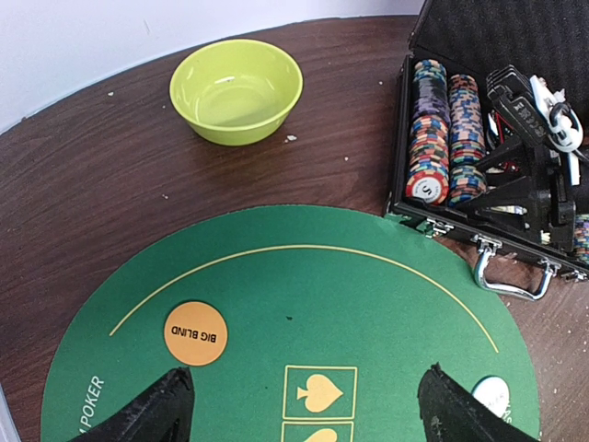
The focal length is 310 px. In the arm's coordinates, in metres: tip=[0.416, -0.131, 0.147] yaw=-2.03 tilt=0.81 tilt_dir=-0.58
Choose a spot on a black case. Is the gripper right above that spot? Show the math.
Black case: at (477, 37)
Spot straight below the gripper: (285, 363)
Error right in the image ≈ 0.202 m
Error up in the image ≈ 0.320 m
Image right, in the arm's axes = (cos(yaw), sin(yaw)) = (cos(-2.03), sin(-2.03)) = (-0.443, -0.896)
Image up, in the arm's axes = (-sin(yaw), cos(yaw)) = (0.896, -0.443)
Move = error right * image right + error up * image up = 0.202 * (-0.443, -0.896) + 0.320 * (0.896, -0.443) = (0.197, -0.323) m
Goal = tip + move = (0.416, -0.131) + (0.197, -0.323) = (0.613, -0.454) m
Distance to move = sqrt(0.197^2 + (-0.323)^2) = 0.378 m
Lined up (within 0.02 m)? 0.378 >= 0.02, so no
